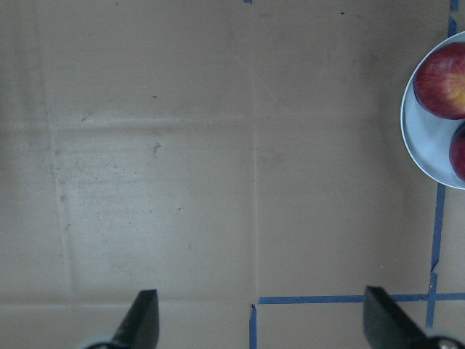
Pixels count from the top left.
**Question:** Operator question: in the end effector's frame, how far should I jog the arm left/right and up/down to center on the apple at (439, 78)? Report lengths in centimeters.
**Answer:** right by 19.3cm; up by 13.4cm

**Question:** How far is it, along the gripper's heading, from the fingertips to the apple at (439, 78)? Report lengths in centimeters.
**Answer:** 19.2cm

